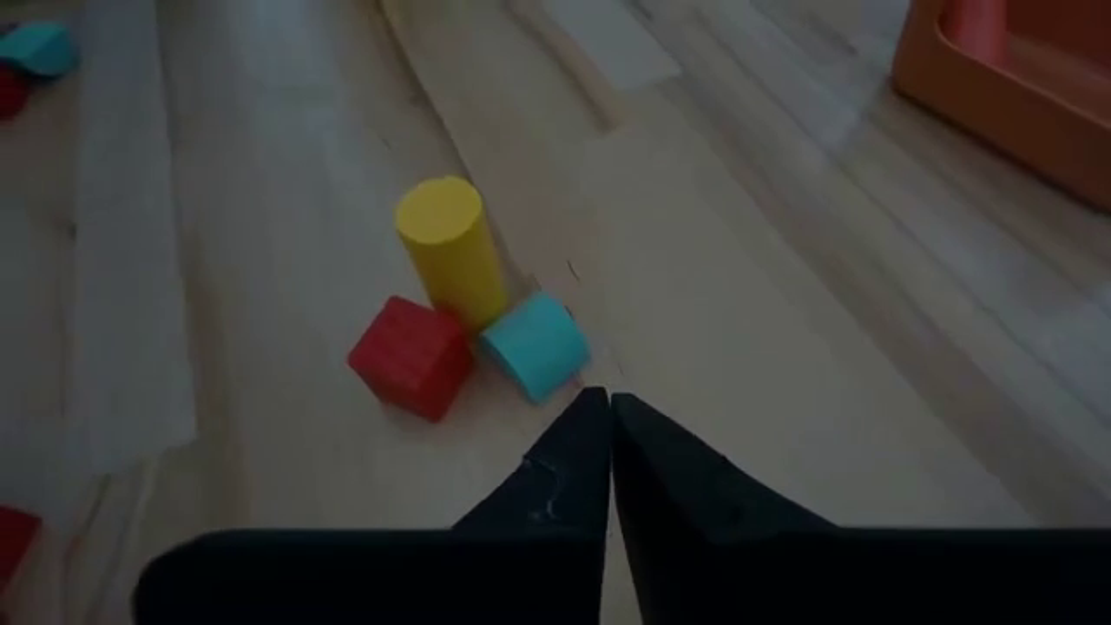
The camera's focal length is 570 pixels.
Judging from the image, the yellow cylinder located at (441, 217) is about 5.8 centimeters long.
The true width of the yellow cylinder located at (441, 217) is 2.8 centimeters.
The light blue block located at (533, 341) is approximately 3.2 centimeters in width.
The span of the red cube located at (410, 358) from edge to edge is 3.9 centimeters.
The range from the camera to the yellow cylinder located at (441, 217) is 18.5 centimeters.
